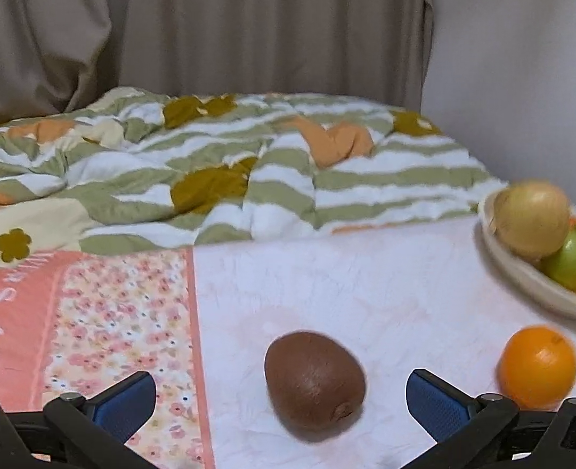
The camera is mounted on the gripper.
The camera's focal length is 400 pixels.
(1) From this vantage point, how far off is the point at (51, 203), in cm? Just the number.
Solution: 63.4
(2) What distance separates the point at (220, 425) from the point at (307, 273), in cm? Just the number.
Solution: 14.5
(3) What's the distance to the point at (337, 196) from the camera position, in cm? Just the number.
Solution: 80.5
